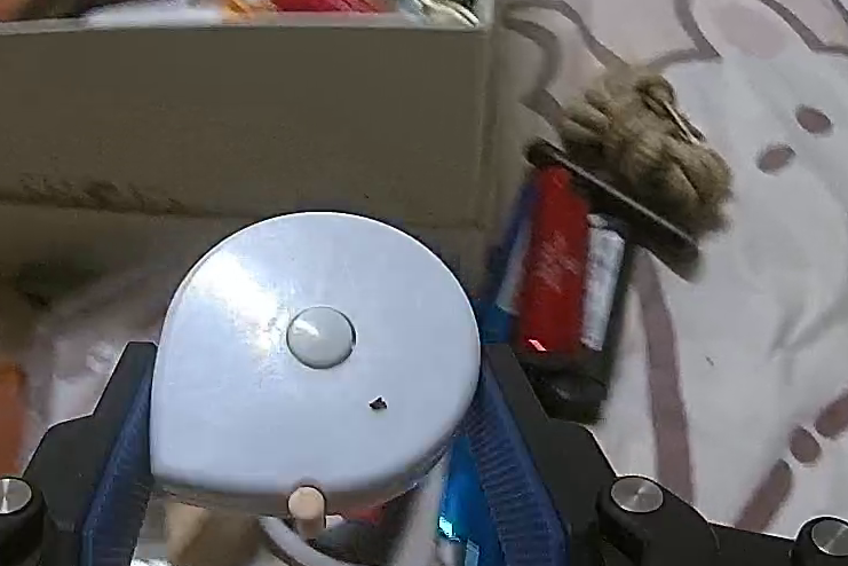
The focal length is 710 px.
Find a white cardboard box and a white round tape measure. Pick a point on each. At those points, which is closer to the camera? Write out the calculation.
White cardboard box: pixel (5, 143), depth ≈ 21.9 cm
White round tape measure: pixel (316, 355), depth ≈ 10.3 cm
Compare the depths: 10.3 < 21.9
Closer: white round tape measure
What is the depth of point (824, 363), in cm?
19.4
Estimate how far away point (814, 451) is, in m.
0.172
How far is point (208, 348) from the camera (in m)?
0.105
